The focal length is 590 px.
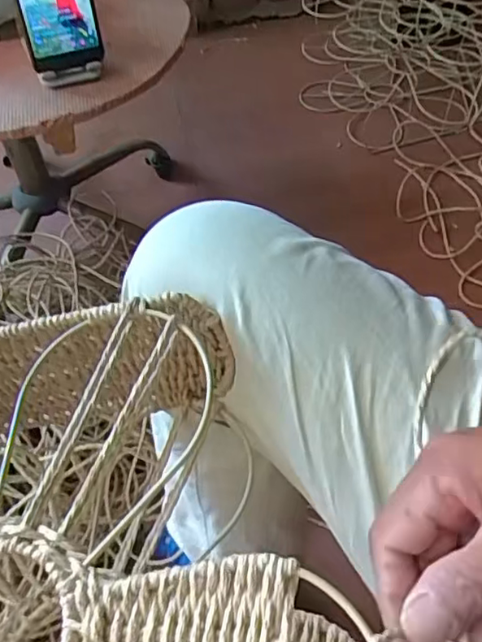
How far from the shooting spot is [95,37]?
1.956 feet

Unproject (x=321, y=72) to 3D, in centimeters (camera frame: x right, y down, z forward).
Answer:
(17.7, -54.8, 129.0)

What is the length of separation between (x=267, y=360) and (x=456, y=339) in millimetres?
111

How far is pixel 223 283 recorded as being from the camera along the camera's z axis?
0.35m

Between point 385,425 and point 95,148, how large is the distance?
3.323 ft

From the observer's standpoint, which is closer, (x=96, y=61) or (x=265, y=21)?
(x=96, y=61)

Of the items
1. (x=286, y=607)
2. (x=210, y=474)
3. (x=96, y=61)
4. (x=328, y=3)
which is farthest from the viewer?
(x=328, y=3)

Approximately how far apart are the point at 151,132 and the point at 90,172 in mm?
205

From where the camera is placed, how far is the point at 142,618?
26.0 centimetres

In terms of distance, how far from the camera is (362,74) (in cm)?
116.1

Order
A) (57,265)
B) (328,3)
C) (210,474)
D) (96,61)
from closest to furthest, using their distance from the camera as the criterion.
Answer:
(210,474) < (96,61) < (57,265) < (328,3)

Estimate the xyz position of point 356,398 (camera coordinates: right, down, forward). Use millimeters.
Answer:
(67, 45, 346)

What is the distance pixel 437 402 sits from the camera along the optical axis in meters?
0.34

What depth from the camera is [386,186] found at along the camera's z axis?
1.06 meters

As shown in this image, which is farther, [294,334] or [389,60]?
[389,60]

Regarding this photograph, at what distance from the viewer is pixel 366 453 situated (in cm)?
34.5

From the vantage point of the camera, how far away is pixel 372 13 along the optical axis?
107.3 centimetres

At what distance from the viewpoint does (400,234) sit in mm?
1020

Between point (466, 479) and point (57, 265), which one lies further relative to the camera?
point (57, 265)

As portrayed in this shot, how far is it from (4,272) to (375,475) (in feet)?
2.18

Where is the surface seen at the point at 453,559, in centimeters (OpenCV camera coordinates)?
(9.2, 10.3, 25.7)

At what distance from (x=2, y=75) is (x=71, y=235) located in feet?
1.01

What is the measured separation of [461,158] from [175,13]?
25.44 inches
